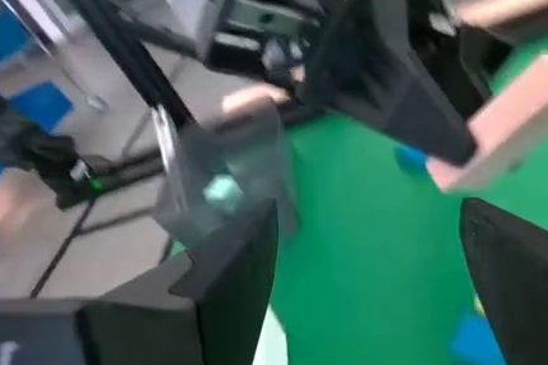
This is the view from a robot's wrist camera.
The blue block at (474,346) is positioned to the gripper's right.
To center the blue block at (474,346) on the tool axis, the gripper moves 8.6 centimeters right and 16.6 centimeters down.
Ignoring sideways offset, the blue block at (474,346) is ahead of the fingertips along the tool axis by 11.1 centimeters.
